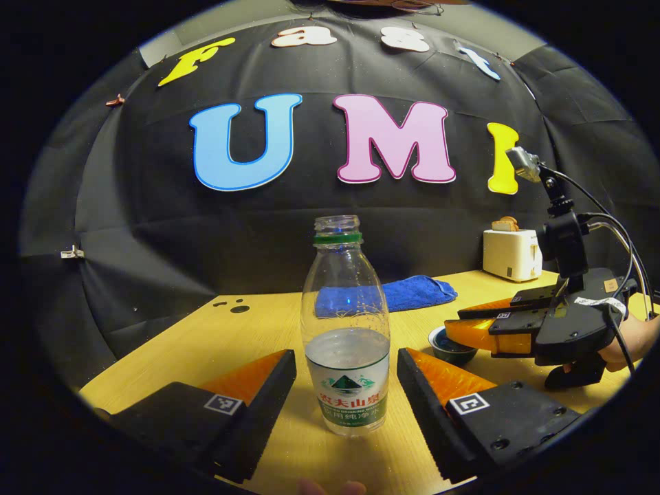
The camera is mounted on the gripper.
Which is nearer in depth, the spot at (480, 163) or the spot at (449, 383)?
the spot at (449, 383)

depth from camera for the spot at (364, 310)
128 mm

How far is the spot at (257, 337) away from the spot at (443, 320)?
366 mm

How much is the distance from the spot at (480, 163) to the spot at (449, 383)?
734 mm

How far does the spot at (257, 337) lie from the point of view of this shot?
386 mm

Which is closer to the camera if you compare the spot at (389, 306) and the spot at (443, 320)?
the spot at (443, 320)

